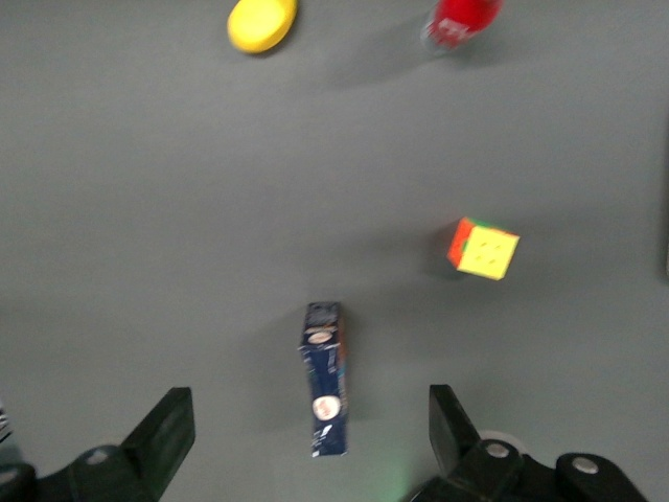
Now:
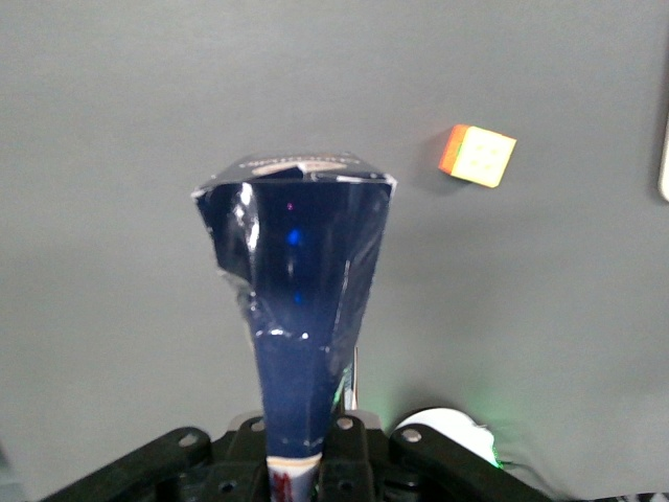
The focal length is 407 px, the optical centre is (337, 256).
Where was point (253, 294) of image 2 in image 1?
moved
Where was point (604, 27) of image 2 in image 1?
out of view
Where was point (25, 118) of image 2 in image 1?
[233, 197]
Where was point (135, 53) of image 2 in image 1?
[326, 135]
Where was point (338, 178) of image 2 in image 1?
moved
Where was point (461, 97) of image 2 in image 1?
[635, 150]
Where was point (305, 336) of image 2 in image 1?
moved
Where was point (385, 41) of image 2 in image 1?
[557, 105]
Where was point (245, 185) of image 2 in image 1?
moved
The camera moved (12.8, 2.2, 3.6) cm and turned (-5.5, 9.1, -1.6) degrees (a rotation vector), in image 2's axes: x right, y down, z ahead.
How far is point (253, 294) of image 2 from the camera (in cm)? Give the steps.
Same point in image 1: it moved, so can't triangulate
Depth by eye ≈ 8.1 cm
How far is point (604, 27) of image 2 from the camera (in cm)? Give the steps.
Same point in image 1: out of view, so can't triangulate
Depth by eye ≈ 44.7 cm
